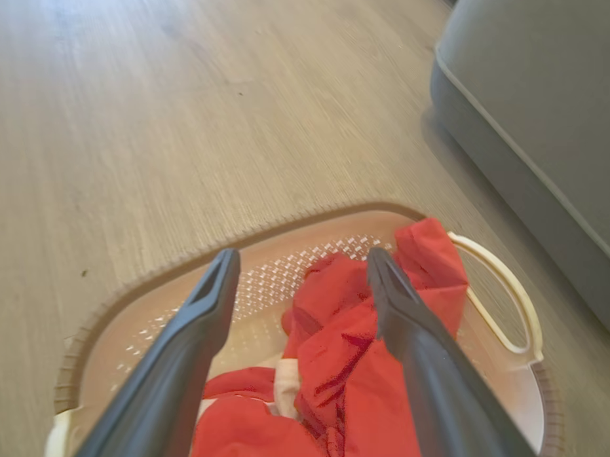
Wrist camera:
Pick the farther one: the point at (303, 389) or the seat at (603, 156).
seat at (603, 156)

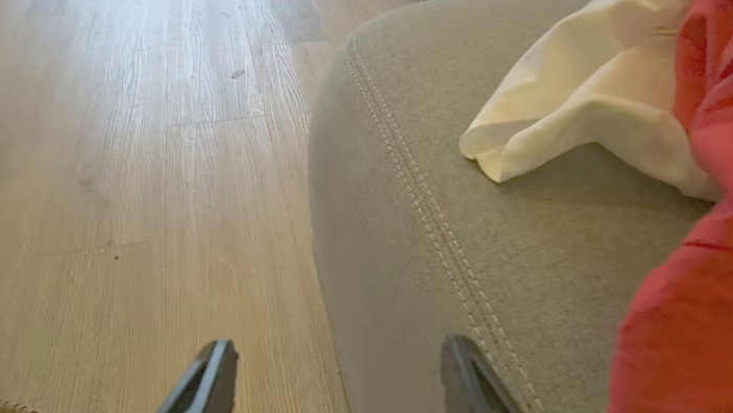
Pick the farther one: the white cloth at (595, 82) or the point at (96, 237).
point at (96, 237)

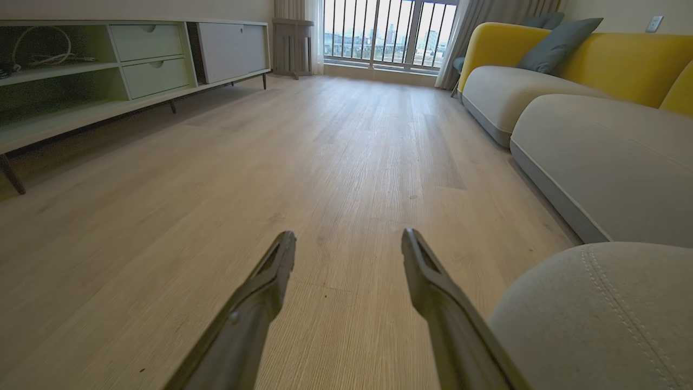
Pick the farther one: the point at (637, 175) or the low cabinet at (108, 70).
low cabinet at (108, 70)

